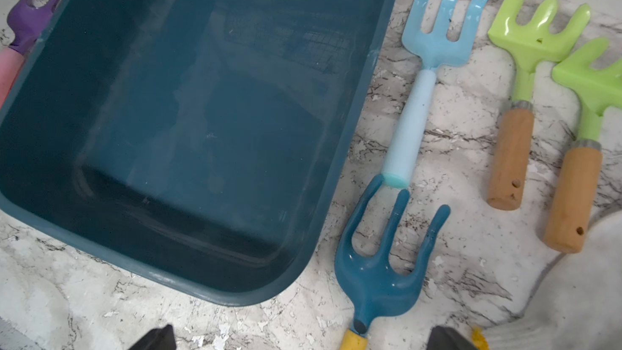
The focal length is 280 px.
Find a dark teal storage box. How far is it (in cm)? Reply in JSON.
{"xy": [171, 110], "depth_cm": 26.9}
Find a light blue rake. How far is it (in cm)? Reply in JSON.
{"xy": [433, 34], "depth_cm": 27.1}
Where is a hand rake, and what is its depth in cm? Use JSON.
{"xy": [376, 281], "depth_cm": 22.0}
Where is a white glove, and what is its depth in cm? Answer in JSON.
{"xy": [609, 306], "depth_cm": 20.9}
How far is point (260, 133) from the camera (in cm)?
26.0
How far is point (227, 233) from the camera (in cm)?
24.3
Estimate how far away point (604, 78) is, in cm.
24.4
